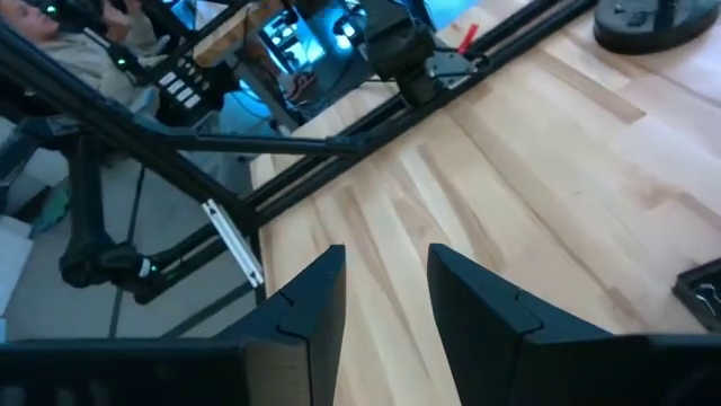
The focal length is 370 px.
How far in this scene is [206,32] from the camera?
154.4cm

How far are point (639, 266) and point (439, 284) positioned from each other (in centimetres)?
34.6

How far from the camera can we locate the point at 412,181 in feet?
1.76

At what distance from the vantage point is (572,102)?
1.541 ft

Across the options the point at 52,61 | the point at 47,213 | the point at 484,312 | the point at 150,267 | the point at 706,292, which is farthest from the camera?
the point at 47,213

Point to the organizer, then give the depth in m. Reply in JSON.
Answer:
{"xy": [699, 287], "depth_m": 0.307}

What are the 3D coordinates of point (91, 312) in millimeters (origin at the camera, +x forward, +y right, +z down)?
(2511, -1856, 762)

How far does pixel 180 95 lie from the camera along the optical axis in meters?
1.67

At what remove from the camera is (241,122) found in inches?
74.16

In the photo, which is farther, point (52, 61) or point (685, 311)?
point (52, 61)

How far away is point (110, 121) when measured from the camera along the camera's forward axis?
0.46 meters

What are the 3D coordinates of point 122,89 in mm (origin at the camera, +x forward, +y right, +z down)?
(1696, -1109, -530)

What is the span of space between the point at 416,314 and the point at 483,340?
1.213 feet

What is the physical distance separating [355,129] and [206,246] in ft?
1.18

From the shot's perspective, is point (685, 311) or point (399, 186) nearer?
point (685, 311)

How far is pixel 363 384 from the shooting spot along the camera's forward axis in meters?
0.41

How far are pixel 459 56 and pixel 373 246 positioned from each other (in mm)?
323

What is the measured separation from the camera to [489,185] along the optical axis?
0.47 metres
